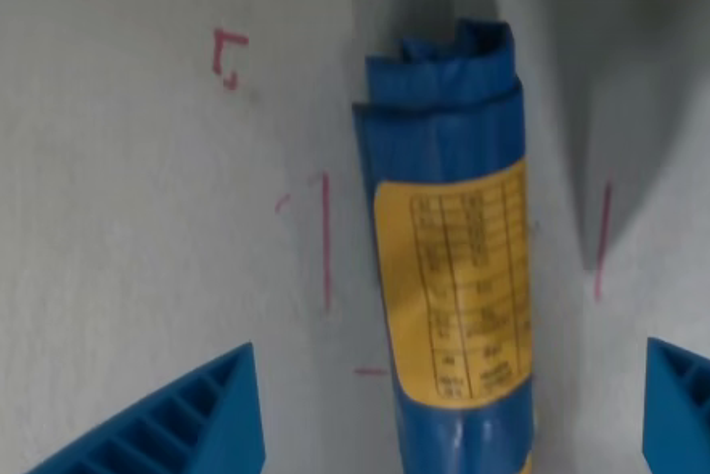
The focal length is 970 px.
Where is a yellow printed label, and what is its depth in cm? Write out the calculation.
Location: (452, 241)
Endpoints: (384, 293), (528, 282)
Size in pixels = √((528 − 384)² + (293 − 282)²) = 144 px
Actual size ≈ 3.0 cm
Depth = focal length × actual size / size in pixels = 970 × 3.0 / 144 = 20.2 cm
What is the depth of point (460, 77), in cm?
17.8
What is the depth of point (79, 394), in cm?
24.3
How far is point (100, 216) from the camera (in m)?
0.22
